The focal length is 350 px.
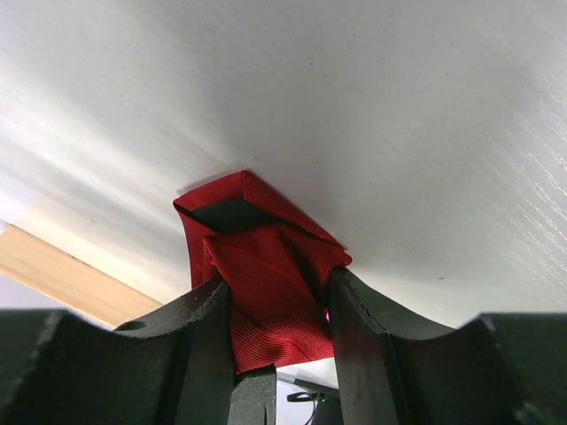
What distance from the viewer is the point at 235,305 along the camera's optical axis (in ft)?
0.390

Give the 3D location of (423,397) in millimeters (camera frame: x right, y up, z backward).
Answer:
(21, -28, -49)

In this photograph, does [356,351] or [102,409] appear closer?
[102,409]

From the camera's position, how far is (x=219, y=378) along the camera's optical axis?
0.306 ft

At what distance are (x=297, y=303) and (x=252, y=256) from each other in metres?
0.025

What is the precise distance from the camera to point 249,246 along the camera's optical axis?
0.413ft

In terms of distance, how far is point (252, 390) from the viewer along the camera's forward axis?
13.4 centimetres

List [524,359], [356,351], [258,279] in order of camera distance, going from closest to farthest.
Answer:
1. [524,359]
2. [356,351]
3. [258,279]

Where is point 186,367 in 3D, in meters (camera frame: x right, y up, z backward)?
(-0.019, -0.031, -0.064)

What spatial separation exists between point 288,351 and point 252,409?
0.121 ft

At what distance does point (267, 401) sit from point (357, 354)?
75mm

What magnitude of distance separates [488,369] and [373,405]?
1.71 inches

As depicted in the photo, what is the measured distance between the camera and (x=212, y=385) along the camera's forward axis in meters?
0.085

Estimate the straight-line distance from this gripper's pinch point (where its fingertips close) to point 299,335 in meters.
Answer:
0.040

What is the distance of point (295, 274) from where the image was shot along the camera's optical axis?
0.128m

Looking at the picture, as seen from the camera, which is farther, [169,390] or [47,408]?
[169,390]

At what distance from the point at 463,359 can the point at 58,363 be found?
1.77 inches

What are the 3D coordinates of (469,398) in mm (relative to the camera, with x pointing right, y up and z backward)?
(22, -22, -37)

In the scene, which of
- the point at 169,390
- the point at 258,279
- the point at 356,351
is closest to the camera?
the point at 169,390

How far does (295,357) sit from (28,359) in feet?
0.356

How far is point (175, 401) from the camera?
0.061 m

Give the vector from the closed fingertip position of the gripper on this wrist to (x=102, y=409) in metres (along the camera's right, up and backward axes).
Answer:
(-0.022, -0.009, 0.107)

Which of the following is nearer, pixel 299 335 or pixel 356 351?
pixel 356 351

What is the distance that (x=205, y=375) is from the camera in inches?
3.13

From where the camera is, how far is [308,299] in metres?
0.130

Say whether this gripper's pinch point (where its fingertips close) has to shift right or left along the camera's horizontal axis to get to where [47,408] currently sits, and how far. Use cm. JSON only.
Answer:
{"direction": "left", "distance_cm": 2.3}
